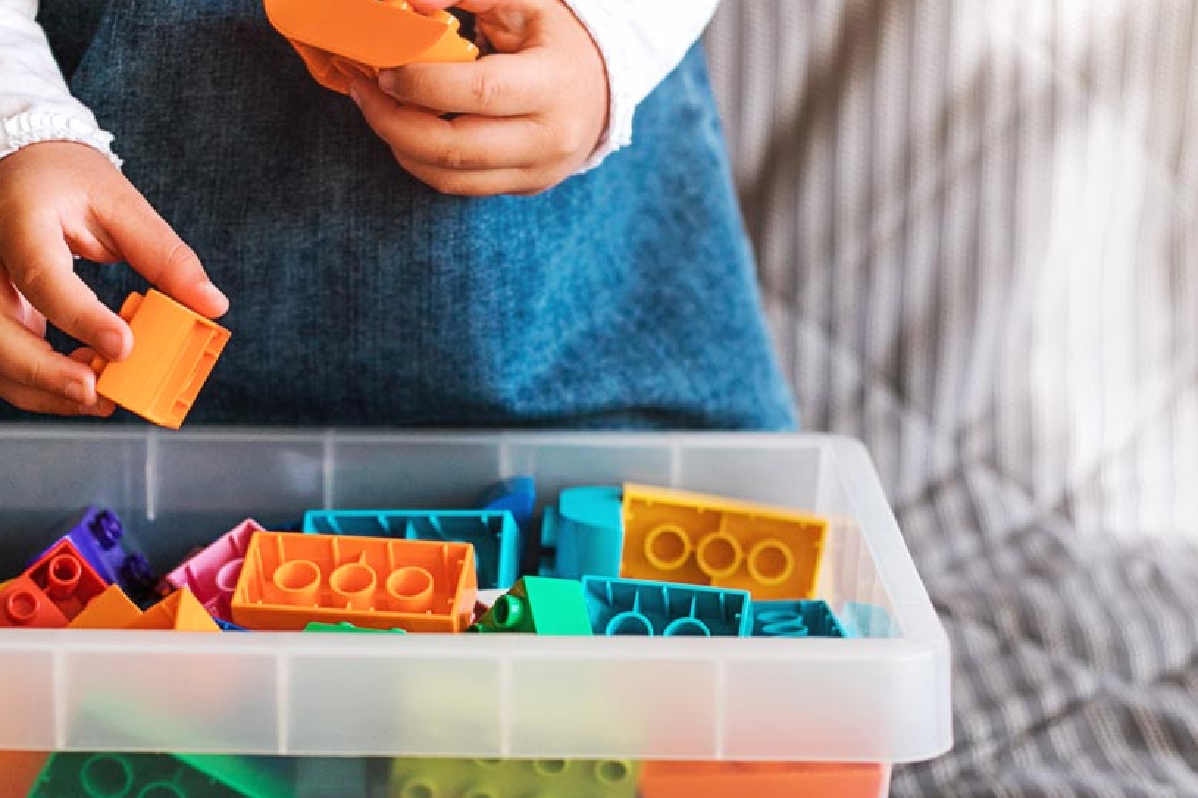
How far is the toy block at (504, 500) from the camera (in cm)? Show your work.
Edge pixels: (481, 493), (533, 521)
Physical size ≈ 2.0 cm
Apparent size = √((533 − 481)² + (521 − 493)²) = 59 px
Focal length ≈ 1790 px
Distance from the camera = focal length × physical size / apparent size = 1790 × 2.0 / 59 = 60.7 cm
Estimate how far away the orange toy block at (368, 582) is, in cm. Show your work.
Edge pixels: (234, 585), (477, 590)
Physical size ≈ 7.3 cm
Apparent size = √((477 − 234)² + (590 − 585)²) = 243 px
Distance from the camera = focal length × physical size / apparent size = 1790 × 7.3 / 243 = 53.8 cm
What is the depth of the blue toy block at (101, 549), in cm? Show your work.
Edge pixels: (44, 549), (156, 590)
Physical size ≈ 4.0 cm
Apparent size = √((156 − 44)² + (590 − 549)²) = 119 px
Distance from the camera = focal length × physical size / apparent size = 1790 × 4.0 / 119 = 60.2 cm
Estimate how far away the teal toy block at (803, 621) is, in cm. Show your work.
Edge pixels: (749, 629), (844, 629)
Physical size ≈ 2.7 cm
Apparent size = 844 − 749 = 95 px
Distance from the camera = focal length × physical size / apparent size = 1790 × 2.7 / 95 = 50.9 cm
